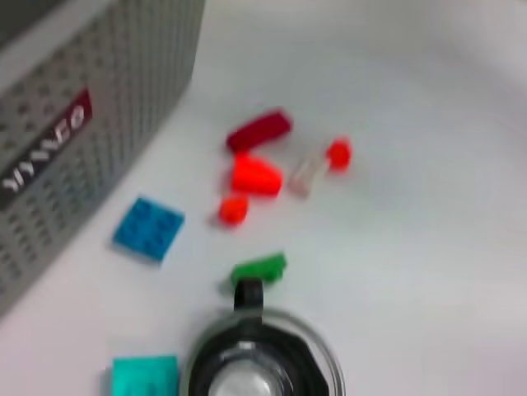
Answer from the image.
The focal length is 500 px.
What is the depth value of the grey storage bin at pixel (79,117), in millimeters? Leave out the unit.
215
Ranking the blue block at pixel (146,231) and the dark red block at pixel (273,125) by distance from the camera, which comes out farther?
dark red block
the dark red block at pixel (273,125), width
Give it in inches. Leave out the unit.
0.7
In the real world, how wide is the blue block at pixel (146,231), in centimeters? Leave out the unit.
3.1
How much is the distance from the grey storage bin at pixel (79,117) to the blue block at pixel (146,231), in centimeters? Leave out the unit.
10.0
